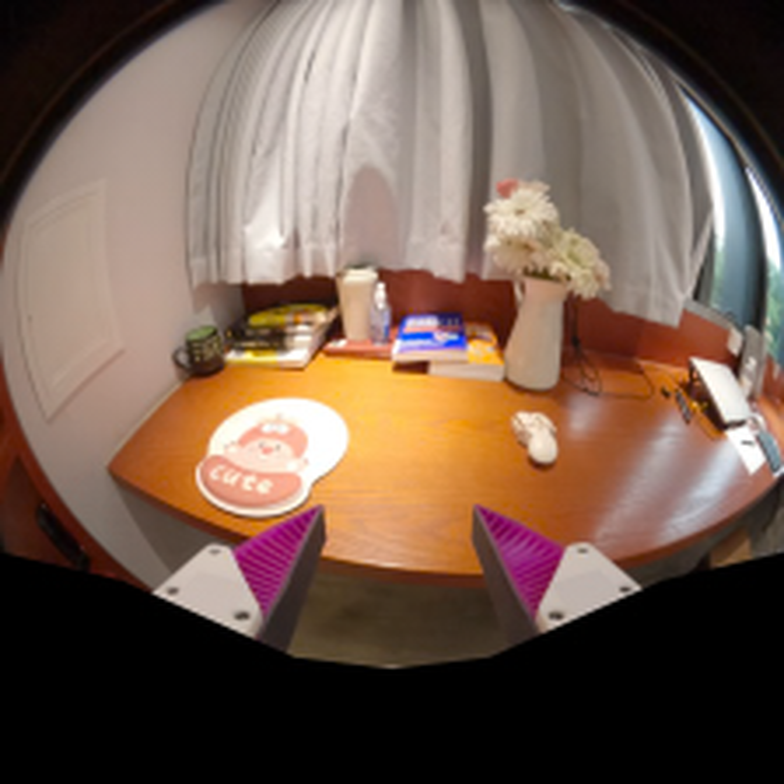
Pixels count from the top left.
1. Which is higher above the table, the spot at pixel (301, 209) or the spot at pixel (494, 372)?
spot at pixel (301, 209)
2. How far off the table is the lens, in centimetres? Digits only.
30.8
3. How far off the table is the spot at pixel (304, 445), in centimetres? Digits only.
0.0
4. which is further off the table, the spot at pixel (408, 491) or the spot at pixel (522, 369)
spot at pixel (522, 369)
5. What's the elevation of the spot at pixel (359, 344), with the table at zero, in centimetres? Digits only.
2.5
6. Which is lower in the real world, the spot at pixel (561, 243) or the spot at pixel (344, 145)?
spot at pixel (561, 243)
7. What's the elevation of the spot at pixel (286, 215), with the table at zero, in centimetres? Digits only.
31.8
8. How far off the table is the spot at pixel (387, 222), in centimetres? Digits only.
28.8
